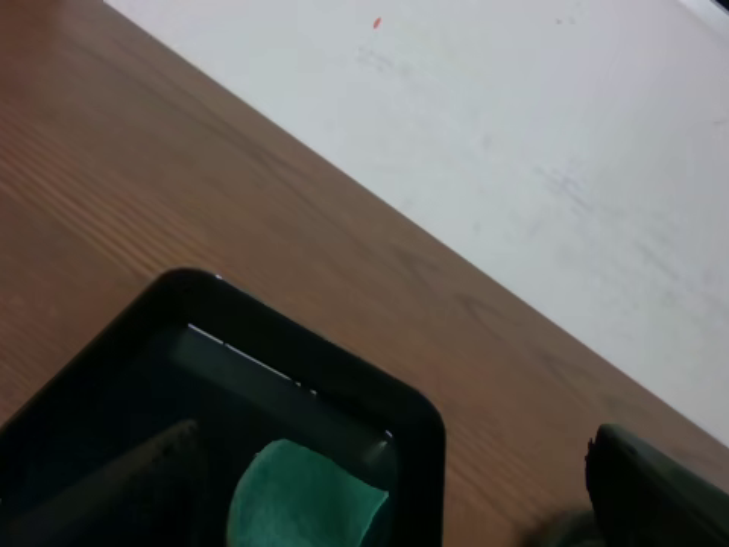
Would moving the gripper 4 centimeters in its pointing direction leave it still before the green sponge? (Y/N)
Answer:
Y
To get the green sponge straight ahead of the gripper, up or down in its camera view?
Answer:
Down from the camera's view.
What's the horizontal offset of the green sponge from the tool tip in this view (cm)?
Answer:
Probably 4.2 centimeters left.
